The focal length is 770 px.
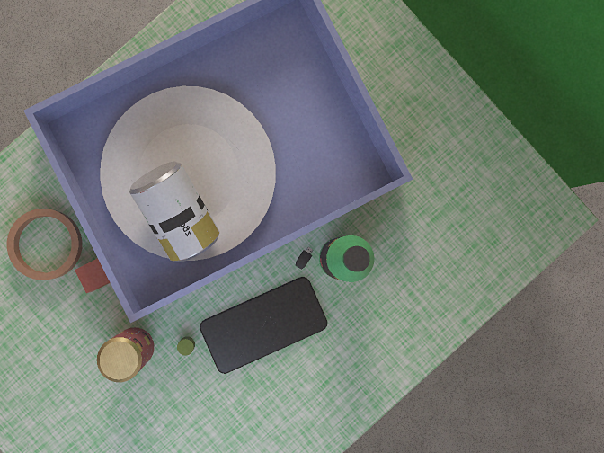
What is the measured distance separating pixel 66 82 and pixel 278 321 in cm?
94.3

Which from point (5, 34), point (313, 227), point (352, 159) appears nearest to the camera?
point (313, 227)

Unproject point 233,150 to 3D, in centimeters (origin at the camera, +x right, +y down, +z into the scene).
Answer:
(-9.3, -10.3, 104.4)

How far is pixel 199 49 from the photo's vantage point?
41.32 inches

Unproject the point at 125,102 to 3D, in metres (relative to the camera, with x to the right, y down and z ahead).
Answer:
(-0.240, -0.169, 1.039)

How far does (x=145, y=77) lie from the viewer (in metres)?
1.043

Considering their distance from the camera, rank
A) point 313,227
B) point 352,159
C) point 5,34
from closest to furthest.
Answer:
point 313,227, point 352,159, point 5,34

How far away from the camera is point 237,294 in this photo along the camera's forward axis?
1.044 meters

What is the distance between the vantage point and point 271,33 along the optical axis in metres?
1.058

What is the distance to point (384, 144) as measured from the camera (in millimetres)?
1006

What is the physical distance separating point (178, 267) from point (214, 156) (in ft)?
0.515

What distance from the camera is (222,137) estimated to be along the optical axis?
1043mm

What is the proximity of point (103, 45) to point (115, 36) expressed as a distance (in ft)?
0.108

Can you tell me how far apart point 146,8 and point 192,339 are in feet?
3.158

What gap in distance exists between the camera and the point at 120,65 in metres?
0.969

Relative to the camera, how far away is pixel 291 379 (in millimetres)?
1045

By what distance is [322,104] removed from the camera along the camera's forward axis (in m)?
1.059

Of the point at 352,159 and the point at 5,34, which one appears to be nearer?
the point at 352,159

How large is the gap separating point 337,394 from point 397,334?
114 mm

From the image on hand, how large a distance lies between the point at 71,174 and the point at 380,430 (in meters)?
1.005

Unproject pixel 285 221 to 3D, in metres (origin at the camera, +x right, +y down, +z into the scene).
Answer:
(-0.023, -0.007, 1.049)

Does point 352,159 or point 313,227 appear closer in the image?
point 313,227
